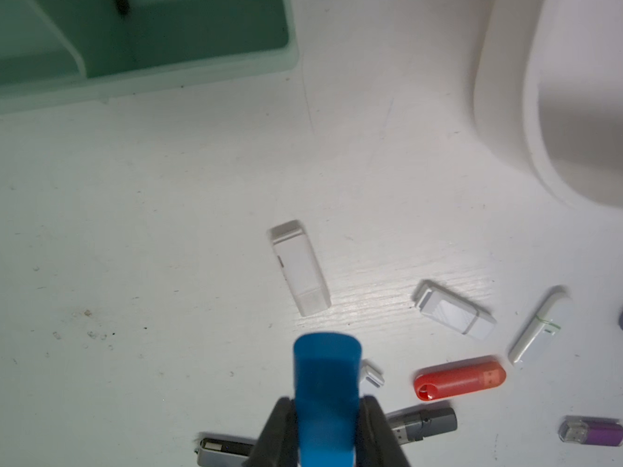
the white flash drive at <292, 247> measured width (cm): 2.2
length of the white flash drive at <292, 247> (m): 0.058
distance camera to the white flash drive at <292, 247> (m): 0.186
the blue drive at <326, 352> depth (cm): 8.2
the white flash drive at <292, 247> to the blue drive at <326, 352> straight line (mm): 108
